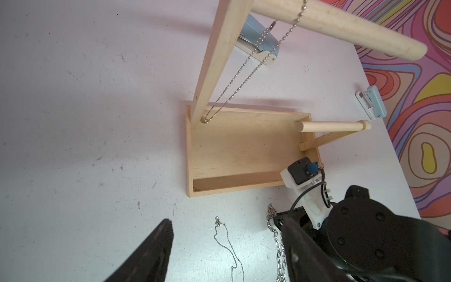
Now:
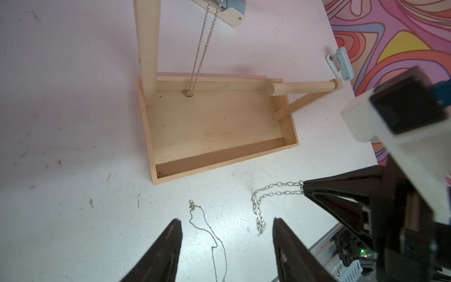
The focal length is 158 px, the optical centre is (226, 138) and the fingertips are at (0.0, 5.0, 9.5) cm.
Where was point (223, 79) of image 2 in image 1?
[255, 111]
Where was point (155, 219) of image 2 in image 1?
[185, 228]
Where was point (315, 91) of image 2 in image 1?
[342, 130]
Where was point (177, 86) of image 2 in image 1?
[216, 114]
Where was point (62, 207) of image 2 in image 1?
[118, 205]
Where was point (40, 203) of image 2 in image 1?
[104, 198]
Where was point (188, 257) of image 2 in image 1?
[209, 271]
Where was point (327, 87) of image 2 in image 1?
[355, 127]
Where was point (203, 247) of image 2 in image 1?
[223, 265]
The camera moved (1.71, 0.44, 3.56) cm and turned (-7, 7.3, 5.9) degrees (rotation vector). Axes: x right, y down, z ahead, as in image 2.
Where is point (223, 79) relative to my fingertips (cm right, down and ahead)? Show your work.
Same point in image 1: (255, 111)
Lens distortion: small, but non-square pixels can throw off triangulation
Estimated depth ≈ 29.8 cm
Right of the camera ≈ -0.6 cm
Down from the camera ≈ -10.4 cm
From the fingertips = (right, down, depth) - fingertips = (-0.6, -10.4, 29.8) - (0.0, 5.0, 9.5) = (-0.6, -15.4, 20.3) cm
Between the fingers? no
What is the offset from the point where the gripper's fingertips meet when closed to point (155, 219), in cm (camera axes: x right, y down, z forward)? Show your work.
Same point in image 1: (185, 228)
Lens distortion: small
Without the rotation = (185, 228) rotated by (7, -7.3, -5.9) degrees = (174, 211)
Parallax in x = 174 - 155 = 19 px
Pixels from centre = 174 - 226 = -52 px
Depth = (focal length × move right - pixels from centre × move ahead) / parallax = (158 × 1.71 - (-52) × 3.56) / 19 = (270.18 - (-185.12)) / 19 = 455.3 / 19 = 24.0 cm
Right of the camera ≈ -10.8 cm
Down from the camera ≈ 11.5 cm
From the fingertips = (right, down, depth) - fingertips = (-10.8, 11.5, 24.0) - (0.0, 5.0, 9.5) = (-10.8, 6.5, 14.5) cm
Between the fingers? no
